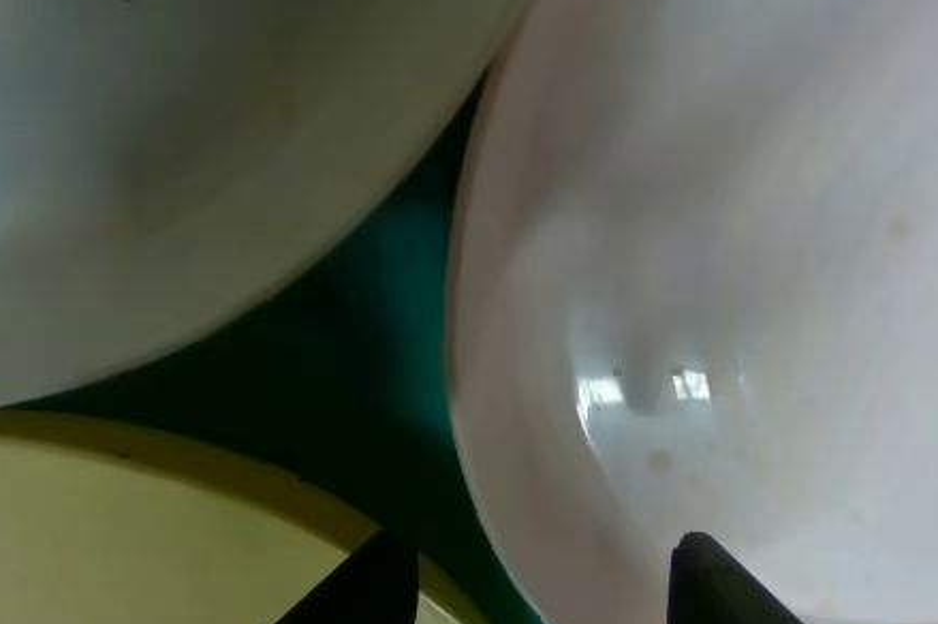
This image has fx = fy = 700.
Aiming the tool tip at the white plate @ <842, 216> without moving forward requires 1.7 inches right and 1.7 inches up.
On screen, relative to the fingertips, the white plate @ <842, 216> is higher.
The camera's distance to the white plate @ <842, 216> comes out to 3.8 inches.
